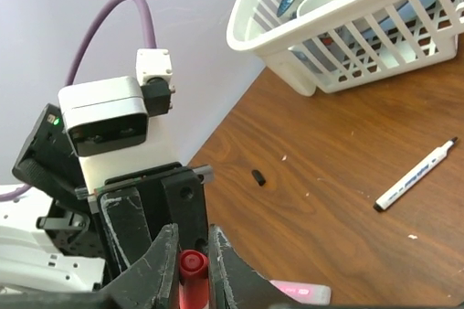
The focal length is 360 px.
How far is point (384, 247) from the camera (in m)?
0.39
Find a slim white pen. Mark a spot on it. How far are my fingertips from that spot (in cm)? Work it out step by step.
Where the fingertips would meet: at (194, 232), depth ≈ 14.9 cm
Slim white pen: at (437, 155), depth ≈ 38.3 cm
Forward = object depth − fingertip depth = 38.3 − 14.9 = 23.4 cm
Right of the fingertips ≈ 26.0 cm
Down from the fingertips ≈ -5.4 cm
Total distance = √(forward² + right² + down²) = √(23.4² + 26.0² + (-5.4)²) = 35.4 cm
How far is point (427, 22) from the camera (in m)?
0.38
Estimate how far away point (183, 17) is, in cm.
65.8
